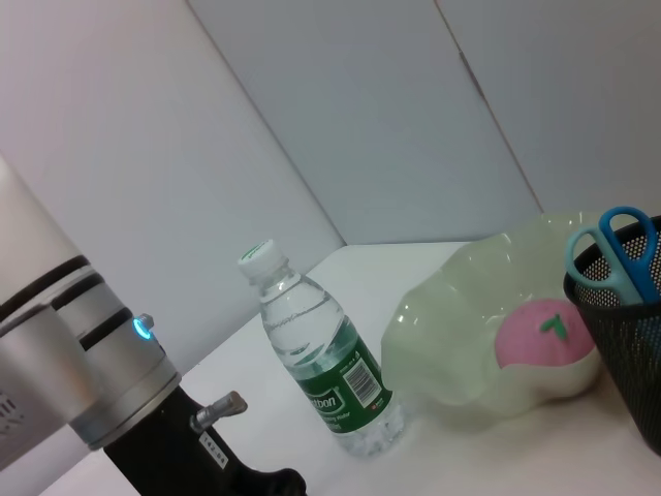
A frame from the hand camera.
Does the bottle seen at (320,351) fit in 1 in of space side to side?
No.

